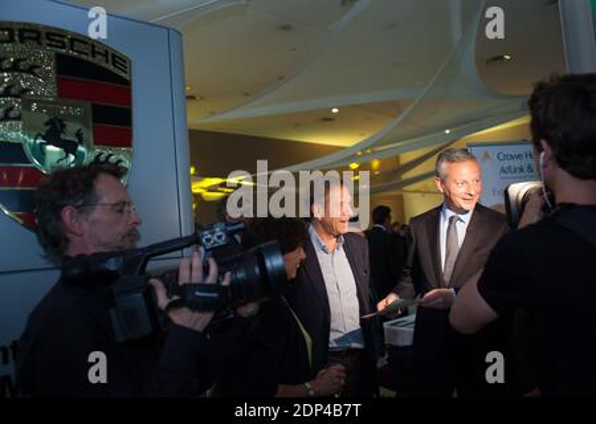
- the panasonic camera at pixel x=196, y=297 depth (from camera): 5.3 ft
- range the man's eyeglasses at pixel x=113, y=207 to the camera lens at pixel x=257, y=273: 1.4 ft
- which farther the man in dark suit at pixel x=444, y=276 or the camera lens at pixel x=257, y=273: The man in dark suit
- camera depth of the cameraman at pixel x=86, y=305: 5.6 ft
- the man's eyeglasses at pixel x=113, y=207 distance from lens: 6.2 ft
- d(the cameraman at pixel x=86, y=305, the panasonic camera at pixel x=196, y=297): 0.8 ft
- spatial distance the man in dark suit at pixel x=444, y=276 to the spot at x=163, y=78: 4.6 ft
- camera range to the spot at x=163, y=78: 7.3 ft
